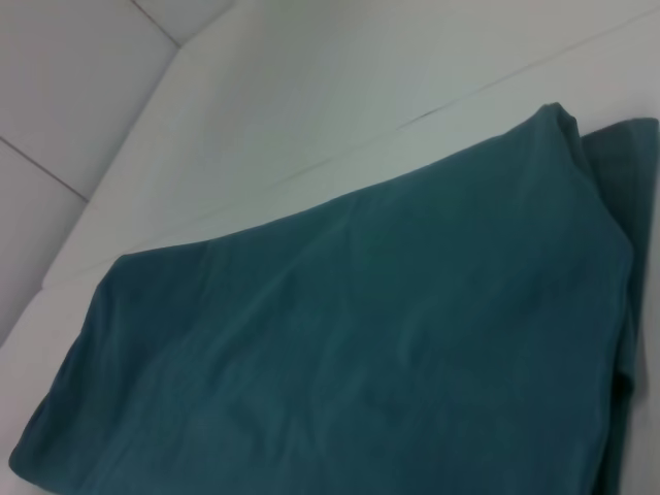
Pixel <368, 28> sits 71.3 centimeters from the camera.
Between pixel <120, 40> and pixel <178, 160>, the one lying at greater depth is pixel <120, 40>.
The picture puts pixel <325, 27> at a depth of 80.8 centimeters.
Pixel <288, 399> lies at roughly 37.3 centimeters from the camera.
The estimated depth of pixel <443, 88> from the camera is 52.2 centimeters.
